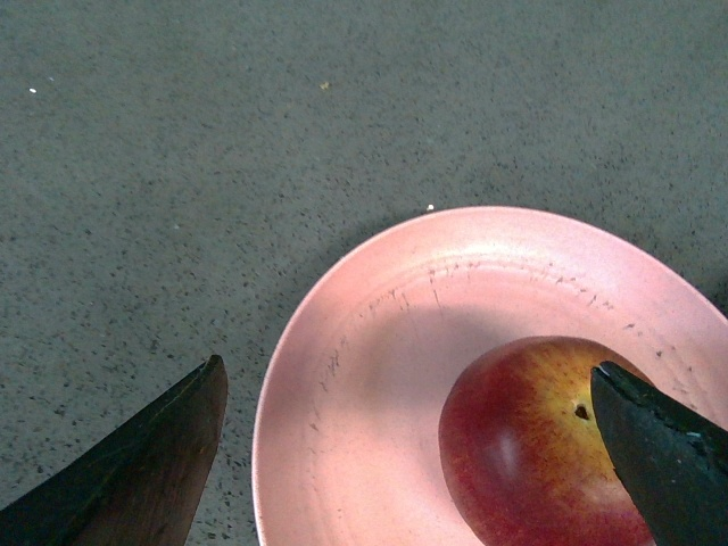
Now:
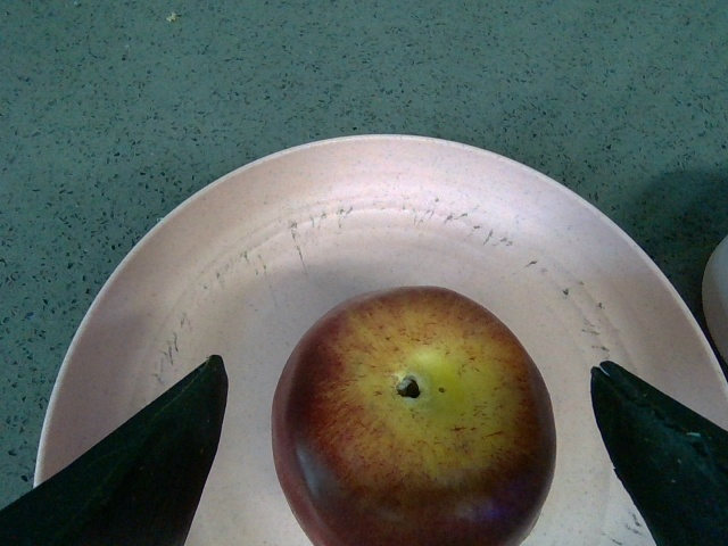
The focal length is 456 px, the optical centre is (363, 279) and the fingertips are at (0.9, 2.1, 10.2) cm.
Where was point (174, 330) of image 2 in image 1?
[336, 348]
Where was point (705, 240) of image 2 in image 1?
out of view
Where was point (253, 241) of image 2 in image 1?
[399, 282]
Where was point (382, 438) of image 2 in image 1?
[570, 445]
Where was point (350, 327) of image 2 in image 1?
[535, 362]
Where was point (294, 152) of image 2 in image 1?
[443, 214]
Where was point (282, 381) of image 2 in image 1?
[462, 397]
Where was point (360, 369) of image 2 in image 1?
[548, 393]
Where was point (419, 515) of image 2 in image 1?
[598, 505]
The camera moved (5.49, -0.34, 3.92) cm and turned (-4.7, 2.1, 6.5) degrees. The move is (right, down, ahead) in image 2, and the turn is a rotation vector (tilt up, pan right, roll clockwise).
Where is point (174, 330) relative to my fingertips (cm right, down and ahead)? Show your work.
Same point in image 1: (336, 348)
Lens distortion: small
With the camera's turn undone = (336, 348) rotated by (4.7, -2.1, -6.5) degrees = (325, 314)
Disparity in x = 325 - 174 = 151 px
Pixels from centre = 325 - 363 = -38 px
Depth = (focal length * move right - pixels from centre * move ahead) / disparity = (456 * 5.49 - (-38) * 3.92) / 151 = (2503.44 - (-148.96)) / 151 = 2652.4 / 151 = 17.6 cm
Right of the camera = (x - centre x) * depth / focal length = (174 - 363) * 17.6 / 456 = -7.3 cm
Down from the camera = (y - centre y) * depth / focal length = (330 - 279) * 17.6 / 456 = 2.0 cm
From the fingertips = (right, down, depth) - fingertips = (-7.3, 2.0, 17.6) - (0.9, 2.1, 10.2) = (-8.2, -0.1, 7.4) cm
Between the fingers? no
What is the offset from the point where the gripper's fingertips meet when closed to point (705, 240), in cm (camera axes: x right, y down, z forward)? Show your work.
Same point in image 1: out of view, so can't triangulate
Depth ≈ 21.0 cm
Right of the camera ≈ 16.0 cm
Down from the camera ≈ -1.8 cm
From the fingertips = (right, down, depth) - fingertips = (16.0, -1.8, 21.0) - (0.9, 2.1, 10.2) = (15.1, -3.9, 10.8) cm
Between the fingers? no
